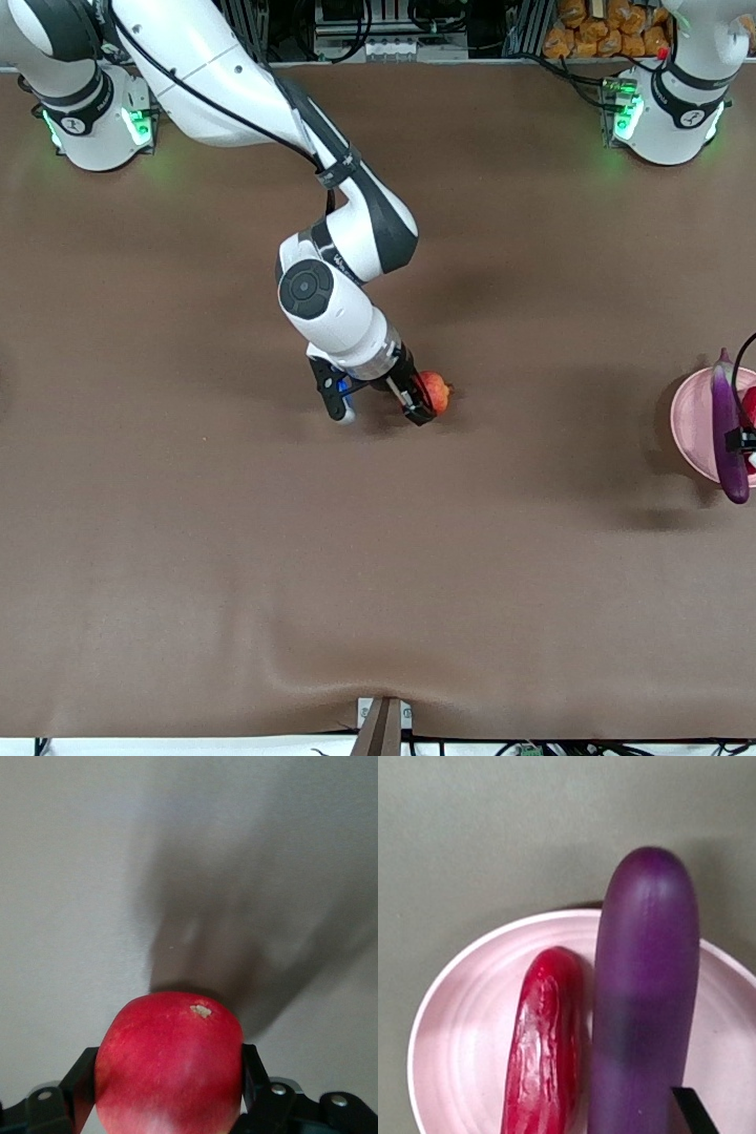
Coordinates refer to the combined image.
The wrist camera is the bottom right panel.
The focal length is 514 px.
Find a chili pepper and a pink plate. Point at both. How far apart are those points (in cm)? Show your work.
Chili pepper: at (539, 1077), depth ≈ 23.7 cm
Pink plate: at (455, 1051), depth ≈ 27.4 cm
Gap in the image plane ≈ 4.6 cm
Depth gap = 27.4 - 23.7 = 3.7 cm
Distance = √(gap in the image plane² + depth gap²) = √(4.6² + 3.7²) = 5.9 cm
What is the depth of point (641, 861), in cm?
17.5
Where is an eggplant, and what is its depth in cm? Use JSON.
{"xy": [639, 1038], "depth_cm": 19.3}
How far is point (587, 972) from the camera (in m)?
0.247
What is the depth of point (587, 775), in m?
0.235
